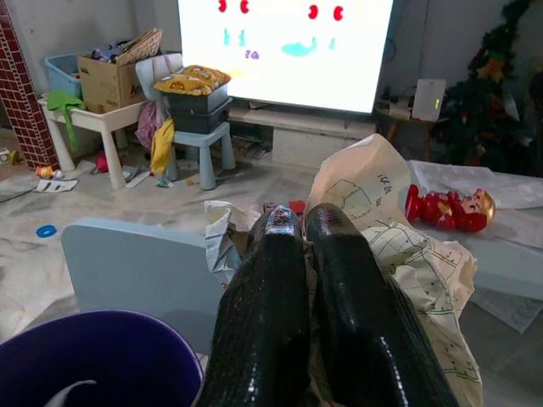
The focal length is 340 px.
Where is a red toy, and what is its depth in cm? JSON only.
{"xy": [450, 211], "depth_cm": 77.0}
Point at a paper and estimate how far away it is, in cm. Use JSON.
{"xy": [517, 311], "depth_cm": 114.2}
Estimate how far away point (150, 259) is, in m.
0.487
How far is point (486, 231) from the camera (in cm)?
80.2
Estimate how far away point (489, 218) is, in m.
0.754
